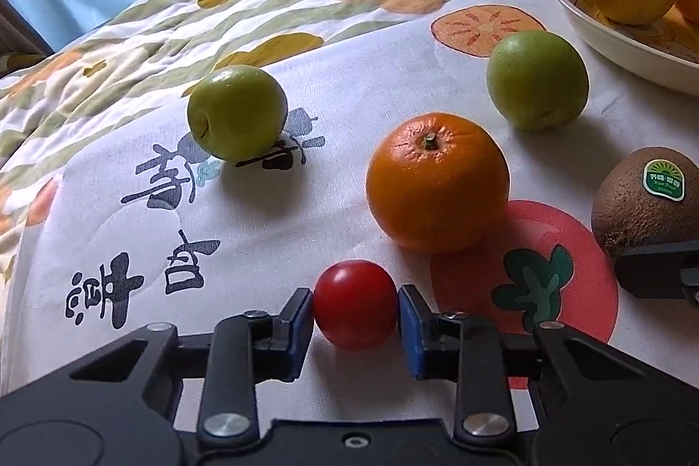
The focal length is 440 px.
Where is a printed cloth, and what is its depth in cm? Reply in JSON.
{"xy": [306, 203], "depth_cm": 21.6}
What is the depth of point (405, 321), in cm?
13.0
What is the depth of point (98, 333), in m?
0.18
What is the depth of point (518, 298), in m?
0.16
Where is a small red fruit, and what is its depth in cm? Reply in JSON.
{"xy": [356, 303], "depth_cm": 14.1}
